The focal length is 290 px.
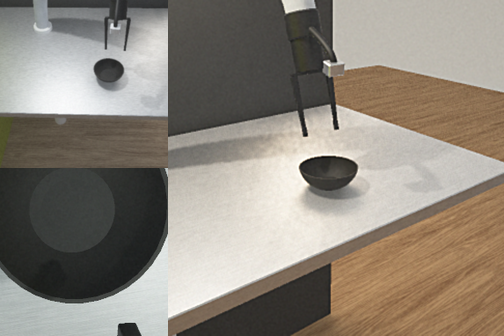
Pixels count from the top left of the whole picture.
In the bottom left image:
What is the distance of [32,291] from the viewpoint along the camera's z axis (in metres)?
0.188

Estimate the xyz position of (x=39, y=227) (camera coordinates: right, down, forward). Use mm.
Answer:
(-35, -19, 219)

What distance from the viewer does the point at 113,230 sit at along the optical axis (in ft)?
0.727

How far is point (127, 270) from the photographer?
0.202m

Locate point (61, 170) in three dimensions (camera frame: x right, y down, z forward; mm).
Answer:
(-17, -61, 214)

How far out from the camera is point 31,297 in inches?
9.12

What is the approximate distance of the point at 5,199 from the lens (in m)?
0.199

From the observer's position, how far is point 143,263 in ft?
0.639

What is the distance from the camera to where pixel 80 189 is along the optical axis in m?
0.217

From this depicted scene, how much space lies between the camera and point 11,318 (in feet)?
0.765
